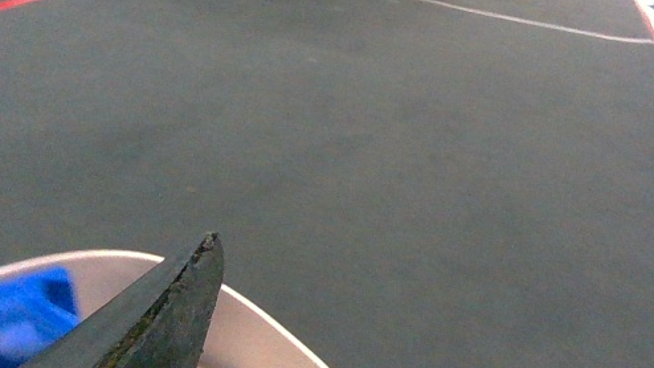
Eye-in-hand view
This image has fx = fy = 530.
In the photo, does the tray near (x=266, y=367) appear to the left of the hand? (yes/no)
Yes
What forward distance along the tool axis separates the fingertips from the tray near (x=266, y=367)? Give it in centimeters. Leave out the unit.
8.1
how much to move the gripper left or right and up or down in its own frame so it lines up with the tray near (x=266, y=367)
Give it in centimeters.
6.6 left; 16.3 down
